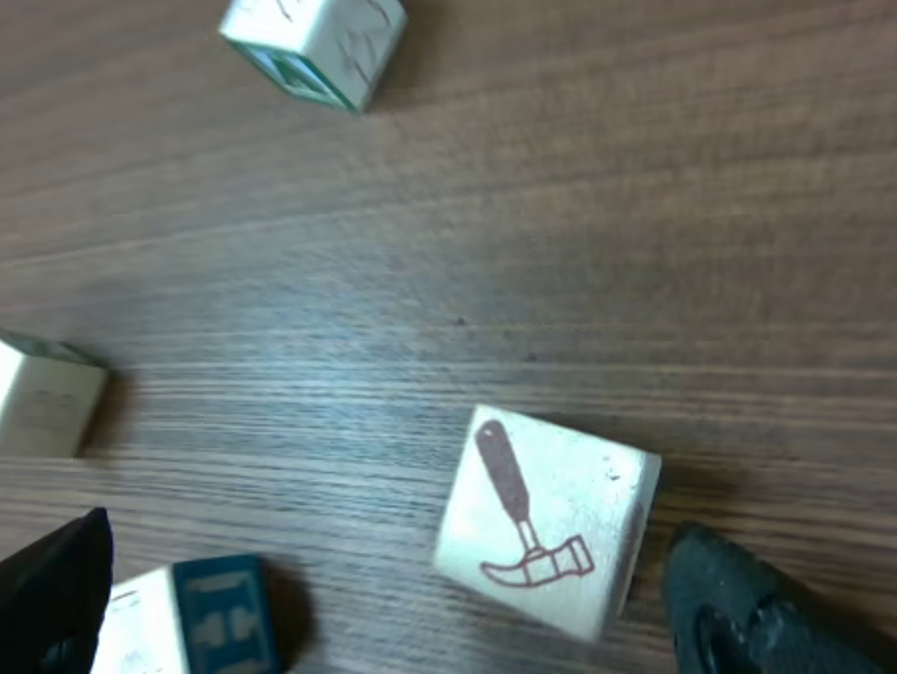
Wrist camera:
What is the forward (approach-axis) distance from the jaw tips to the pale cube at column 549, row 502? In cm, please.
1.0 cm.

What is the forward (approach-axis) distance from the jaw tips to the blue-faced cube at column 317, row 18?
Options: 4.2 cm | 14.4 cm | 6.3 cm | 9.5 cm
9.5 cm

how far sideways is the blue-faced cube at column 317, row 18 from the tool tip
In cm, please.
1.7 cm to the left.

Q: lateral offset of the pale cube at column 549, row 502 from the end effector's fingertips.
Options: 2.6 cm to the left | 2.6 cm to the right
2.6 cm to the right

Vertically, in the gripper's view, how far is the blue-faced cube at column 317, row 18 from the jaws' center line?
Options: 7.2 cm down | 7.2 cm up
7.2 cm up

